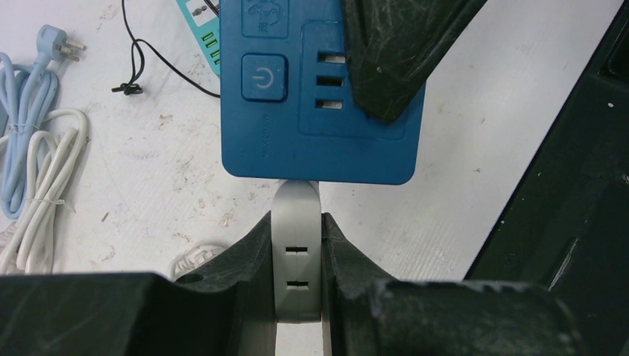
the spot at pixel (403, 124) depth from viewpoint: 0.094 m
the spot at pixel (588, 55) range from camera: 0.313 m
camera depth of the spot at pixel (228, 33): 0.089 m
3D distance between the spot at pixel (207, 142) and the spot at pixel (415, 288): 0.342 m
